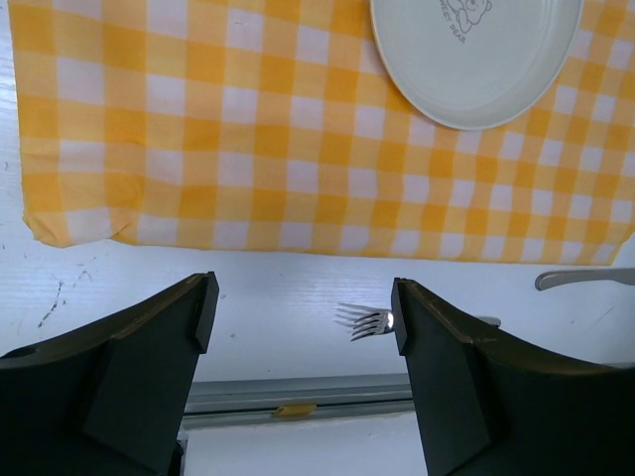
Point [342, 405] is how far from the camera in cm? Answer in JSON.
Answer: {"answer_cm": 40.6}
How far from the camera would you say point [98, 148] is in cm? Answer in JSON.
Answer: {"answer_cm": 25.8}
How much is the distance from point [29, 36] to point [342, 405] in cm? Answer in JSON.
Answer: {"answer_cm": 39.7}
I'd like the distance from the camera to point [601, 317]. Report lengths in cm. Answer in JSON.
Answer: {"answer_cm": 49.1}
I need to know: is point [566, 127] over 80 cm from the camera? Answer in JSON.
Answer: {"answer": false}
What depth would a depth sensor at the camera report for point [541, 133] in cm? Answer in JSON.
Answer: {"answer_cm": 37.7}
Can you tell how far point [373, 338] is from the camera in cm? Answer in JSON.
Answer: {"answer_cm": 38.7}
